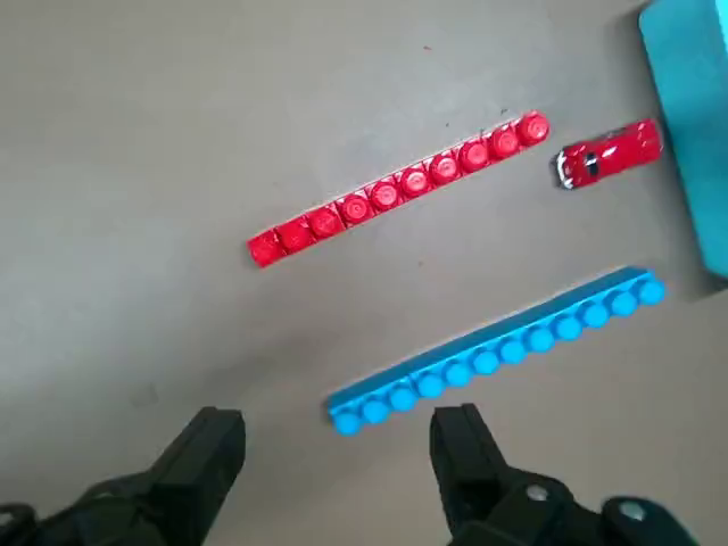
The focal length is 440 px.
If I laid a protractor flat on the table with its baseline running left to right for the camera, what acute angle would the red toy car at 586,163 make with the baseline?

22°

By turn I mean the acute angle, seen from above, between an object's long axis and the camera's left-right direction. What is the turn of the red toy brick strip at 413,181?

24°

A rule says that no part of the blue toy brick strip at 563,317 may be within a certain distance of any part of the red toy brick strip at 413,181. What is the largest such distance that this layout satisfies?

0.16 m

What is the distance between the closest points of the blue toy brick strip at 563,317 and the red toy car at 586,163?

0.10 m

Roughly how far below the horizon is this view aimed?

79°

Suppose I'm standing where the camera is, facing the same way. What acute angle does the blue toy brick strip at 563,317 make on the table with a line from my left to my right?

23°

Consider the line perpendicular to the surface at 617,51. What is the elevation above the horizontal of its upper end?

90°

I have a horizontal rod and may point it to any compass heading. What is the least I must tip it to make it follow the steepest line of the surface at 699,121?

85°

